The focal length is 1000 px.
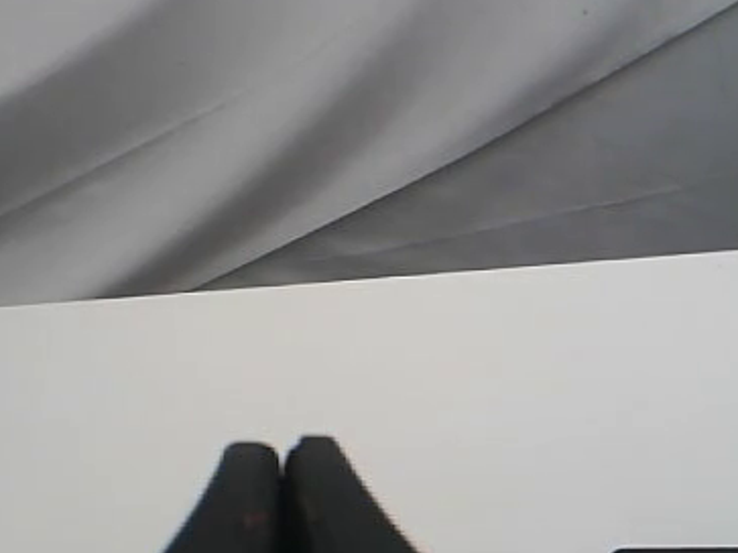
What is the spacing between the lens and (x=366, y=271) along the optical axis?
3.952 feet

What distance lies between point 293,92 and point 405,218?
20.2 cm

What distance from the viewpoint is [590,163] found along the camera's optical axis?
3.772 ft

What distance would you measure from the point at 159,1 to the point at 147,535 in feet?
2.34

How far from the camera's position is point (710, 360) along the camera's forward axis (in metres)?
0.53

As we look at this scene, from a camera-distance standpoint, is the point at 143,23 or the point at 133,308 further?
the point at 143,23

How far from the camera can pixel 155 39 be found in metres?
1.04

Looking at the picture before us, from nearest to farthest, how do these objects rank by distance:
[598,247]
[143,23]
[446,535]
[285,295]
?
[446,535]
[285,295]
[143,23]
[598,247]

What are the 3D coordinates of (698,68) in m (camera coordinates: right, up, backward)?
(0.343, 0.219, -1.101)

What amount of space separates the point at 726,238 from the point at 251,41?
57.7 centimetres

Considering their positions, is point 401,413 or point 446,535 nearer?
point 446,535

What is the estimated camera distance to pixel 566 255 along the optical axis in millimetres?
1198

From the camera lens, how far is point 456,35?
1.08 meters

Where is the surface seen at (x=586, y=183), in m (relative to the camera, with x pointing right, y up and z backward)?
(0.243, 0.104, -1.160)

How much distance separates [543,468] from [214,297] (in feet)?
0.88

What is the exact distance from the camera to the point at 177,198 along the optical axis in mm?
1132

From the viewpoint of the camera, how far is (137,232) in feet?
3.75

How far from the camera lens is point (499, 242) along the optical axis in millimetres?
1191

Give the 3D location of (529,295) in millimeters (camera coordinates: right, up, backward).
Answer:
(95, -12, -612)

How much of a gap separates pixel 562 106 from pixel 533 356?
62.6 centimetres

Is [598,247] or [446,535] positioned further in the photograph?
[598,247]

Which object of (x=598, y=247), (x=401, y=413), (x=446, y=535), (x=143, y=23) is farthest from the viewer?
(x=598, y=247)

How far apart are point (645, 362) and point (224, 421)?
0.22 m
